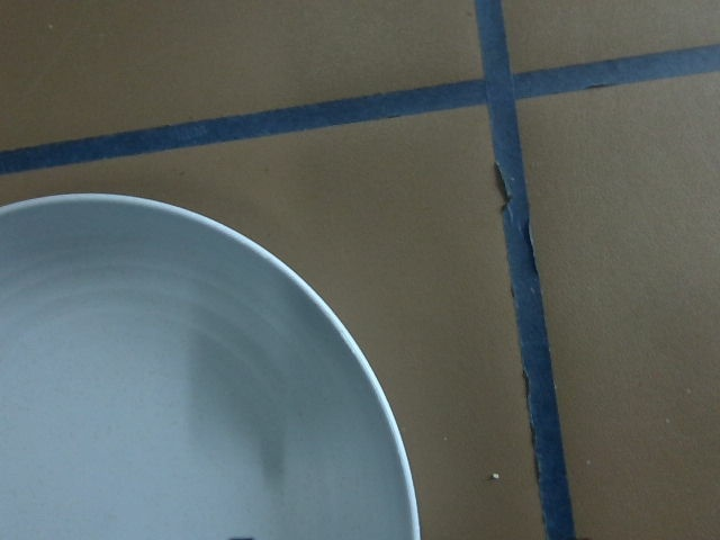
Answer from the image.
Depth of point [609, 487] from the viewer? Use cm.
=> 18.0
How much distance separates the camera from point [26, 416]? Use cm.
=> 19.5
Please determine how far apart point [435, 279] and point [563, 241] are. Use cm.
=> 4.8
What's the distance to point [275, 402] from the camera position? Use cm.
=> 18.7
